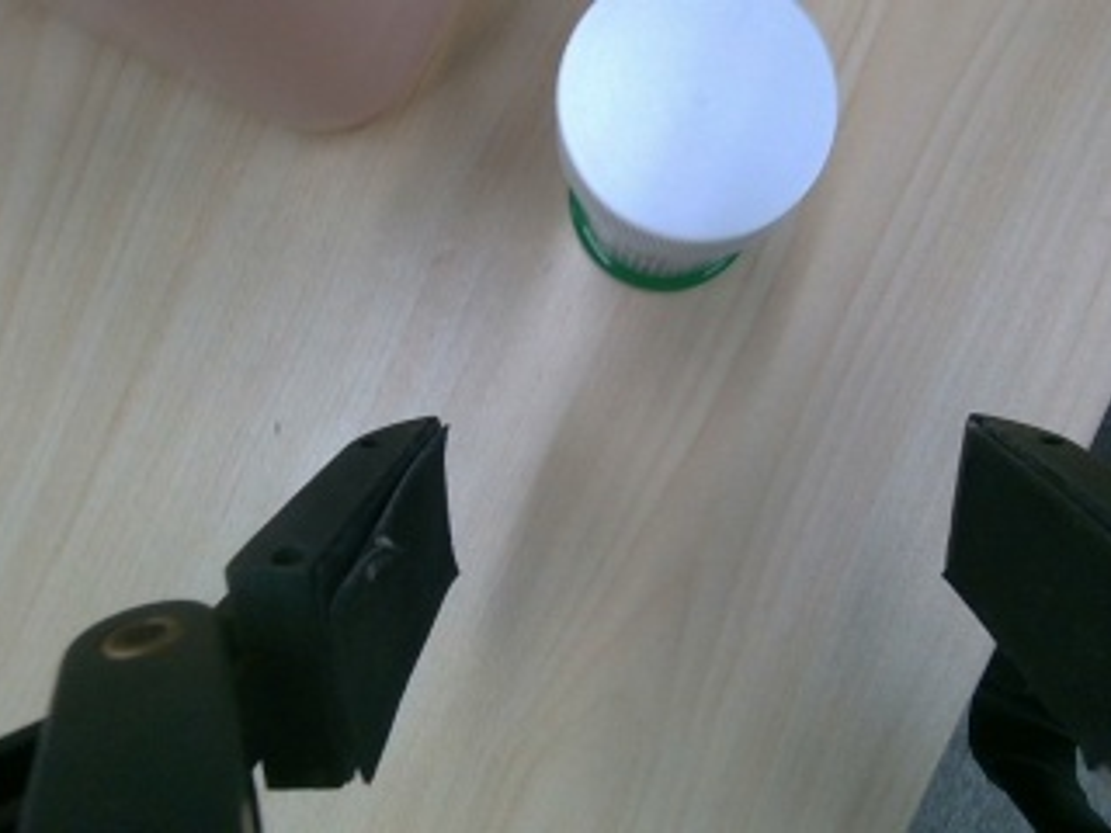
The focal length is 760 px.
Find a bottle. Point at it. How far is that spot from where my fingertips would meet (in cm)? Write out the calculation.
Where the fingertips would meet: pixel (692, 467), depth: about 11.4 cm
Bottle: pixel (692, 130), depth: about 10.8 cm
Ahead = object depth - fingertip depth = 10.8 - 11.4 = -0.6 cm
Right of the fingertips: about 0.0 cm
Down from the fingertips: about -4.9 cm
Distance = sqrt(ahead^2 + right^2 + down^2) = sqrt((-0.6)^2 + 0.0^2 + (-4.9)^2) = 4.9 cm
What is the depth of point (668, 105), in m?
0.107
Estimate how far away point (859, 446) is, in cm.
16.6
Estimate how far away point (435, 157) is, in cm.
15.7
